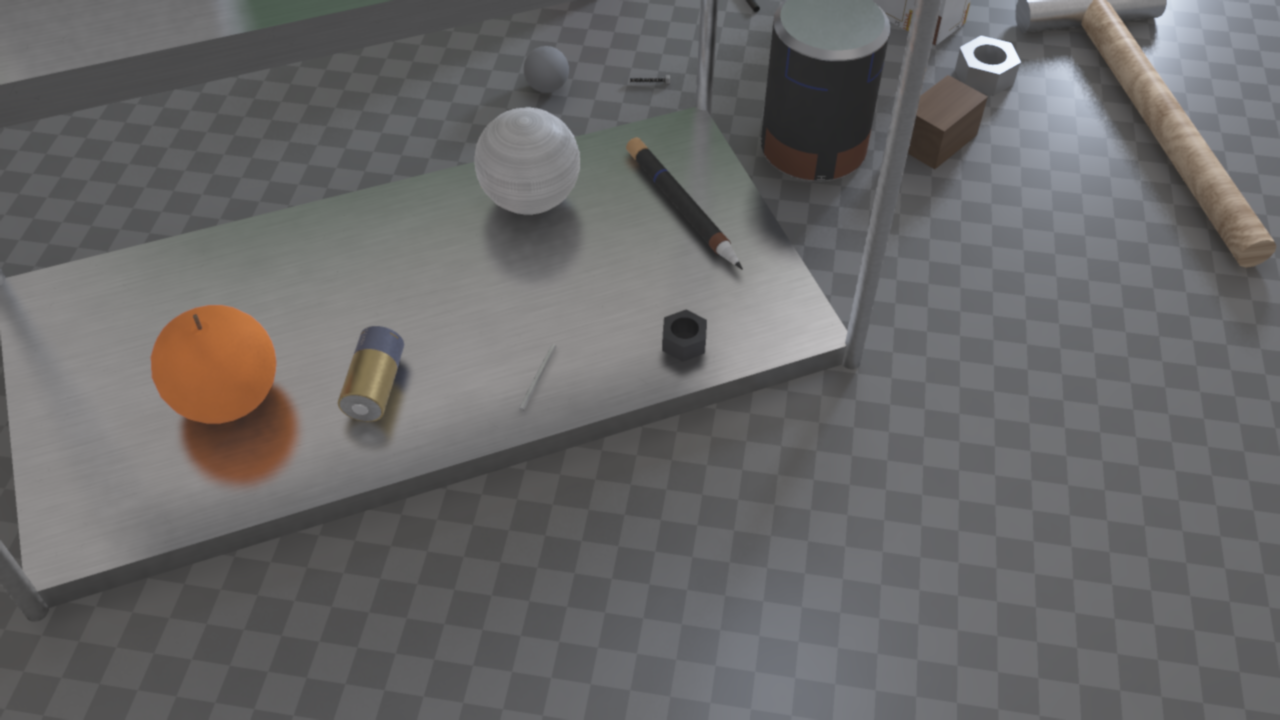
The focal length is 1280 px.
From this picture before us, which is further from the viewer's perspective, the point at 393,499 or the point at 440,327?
the point at 440,327

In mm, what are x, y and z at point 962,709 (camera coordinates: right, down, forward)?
(160, 174, 638)

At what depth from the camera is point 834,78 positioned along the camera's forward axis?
804 millimetres

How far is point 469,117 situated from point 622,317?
0.233 metres

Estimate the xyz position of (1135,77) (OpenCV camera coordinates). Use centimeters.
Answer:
(35.4, -20.2, 91.7)

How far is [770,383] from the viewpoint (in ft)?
2.503

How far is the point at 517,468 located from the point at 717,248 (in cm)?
19.2

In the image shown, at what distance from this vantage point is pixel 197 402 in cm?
68.6

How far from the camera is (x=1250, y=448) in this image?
0.739m

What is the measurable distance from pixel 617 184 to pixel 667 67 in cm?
15.0

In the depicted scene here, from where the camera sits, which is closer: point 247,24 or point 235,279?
point 247,24

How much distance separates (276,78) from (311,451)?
14.03 inches

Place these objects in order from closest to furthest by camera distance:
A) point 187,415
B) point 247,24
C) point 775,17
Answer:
point 247,24
point 187,415
point 775,17

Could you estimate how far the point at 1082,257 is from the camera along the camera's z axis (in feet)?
2.737

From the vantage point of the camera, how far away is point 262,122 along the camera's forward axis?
91.2 centimetres

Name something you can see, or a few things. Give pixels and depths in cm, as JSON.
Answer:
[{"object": "hammer", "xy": [1158, 112], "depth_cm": 89.3}, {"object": "battery", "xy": [371, 374], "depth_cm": 71.5}]

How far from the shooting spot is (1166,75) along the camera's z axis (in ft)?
3.124

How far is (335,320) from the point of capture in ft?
2.535
